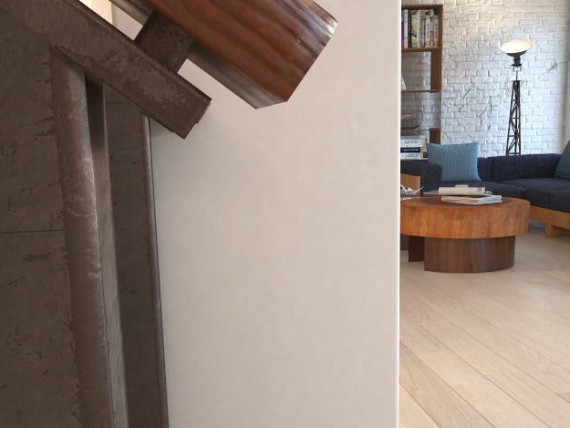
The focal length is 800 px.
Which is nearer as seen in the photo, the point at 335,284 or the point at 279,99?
the point at 279,99

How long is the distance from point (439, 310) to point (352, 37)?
3226mm

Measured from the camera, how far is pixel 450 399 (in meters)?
2.90

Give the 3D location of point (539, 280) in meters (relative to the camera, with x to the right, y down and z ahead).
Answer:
(1.62, 0.43, 5.09)

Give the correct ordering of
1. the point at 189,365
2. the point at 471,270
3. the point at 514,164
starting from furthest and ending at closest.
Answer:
1. the point at 514,164
2. the point at 471,270
3. the point at 189,365

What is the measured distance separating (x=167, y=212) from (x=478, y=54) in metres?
8.31

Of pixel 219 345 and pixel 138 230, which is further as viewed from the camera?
pixel 219 345

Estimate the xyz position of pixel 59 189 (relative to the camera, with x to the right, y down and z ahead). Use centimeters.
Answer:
(-8, -1, 29)

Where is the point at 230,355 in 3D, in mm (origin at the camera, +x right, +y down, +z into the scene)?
(-92, 237, 1316)

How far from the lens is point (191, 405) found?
1314 millimetres

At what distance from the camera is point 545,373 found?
10.4ft

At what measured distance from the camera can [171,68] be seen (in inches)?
11.4

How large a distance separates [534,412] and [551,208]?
4.49m

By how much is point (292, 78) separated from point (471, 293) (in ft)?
15.2

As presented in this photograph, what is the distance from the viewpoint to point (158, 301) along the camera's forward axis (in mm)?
1193

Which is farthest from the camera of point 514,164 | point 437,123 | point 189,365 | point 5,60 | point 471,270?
point 437,123

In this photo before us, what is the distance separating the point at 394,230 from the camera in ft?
4.37

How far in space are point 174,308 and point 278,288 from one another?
175mm

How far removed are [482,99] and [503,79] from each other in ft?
1.03

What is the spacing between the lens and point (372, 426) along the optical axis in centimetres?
136

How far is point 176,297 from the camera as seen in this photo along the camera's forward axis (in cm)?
129

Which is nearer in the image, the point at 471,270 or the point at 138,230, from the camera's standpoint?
the point at 138,230

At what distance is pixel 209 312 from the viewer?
130cm
